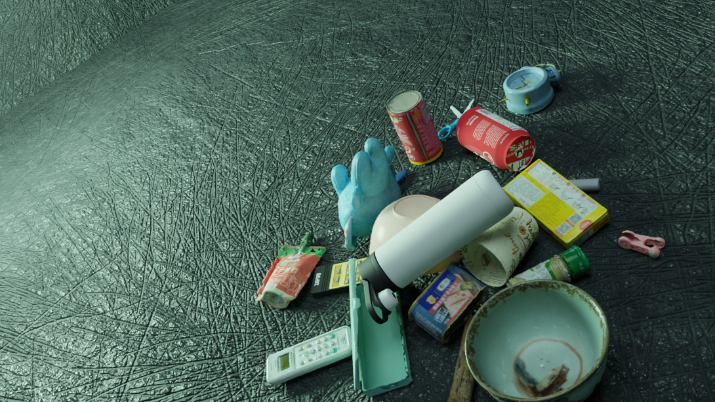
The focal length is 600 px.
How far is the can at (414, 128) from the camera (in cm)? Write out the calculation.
Endpoints: (399, 93), (429, 163)
Real size ≈ 13.6 cm
Size in the image = √((429 - 399)² + (163 - 93)²) = 76 px
Depth = focal length × real size / size in the image = 600 × 13.6 / 76 = 107.4 cm
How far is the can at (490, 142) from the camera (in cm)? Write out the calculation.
Endpoints: (458, 117), (531, 161)
Real size ≈ 14.4 cm
Size in the image = √((531 - 458)² + (161 - 117)²) = 85 px
Depth = focal length × real size / size in the image = 600 × 14.4 / 85 = 101.6 cm
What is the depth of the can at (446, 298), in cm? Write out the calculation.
Endpoints: (468, 273), (424, 330)
Real size ≈ 9.7 cm
Size in the image = √((468 - 424)² + (330 - 273)²) = 72 px
Depth = focal length × real size / size in the image = 600 × 9.7 / 72 = 80.8 cm
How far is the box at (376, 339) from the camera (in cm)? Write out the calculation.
Endpoints: (358, 260), (370, 396)
Real size ≈ 18.7 cm
Size in the image = √((370 - 358)² + (396 - 260)²) = 137 px
Depth = focal length × real size / size in the image = 600 × 18.7 / 137 = 81.9 cm
